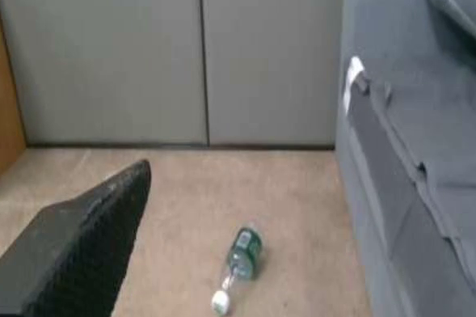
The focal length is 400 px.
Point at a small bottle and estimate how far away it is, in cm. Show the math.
Location: (240, 266)
Edges: (223, 266), (254, 277)
Apparent size = √((254 - 223)² + (277 - 266)²) = 33 px
Actual size ≈ 6.6 cm
Distance from the camera = focal length × actual size / apparent size = 400 × 6.6 / 33 = 80.0 cm
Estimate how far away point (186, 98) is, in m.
1.20
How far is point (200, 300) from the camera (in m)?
0.75
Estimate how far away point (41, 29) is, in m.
1.12
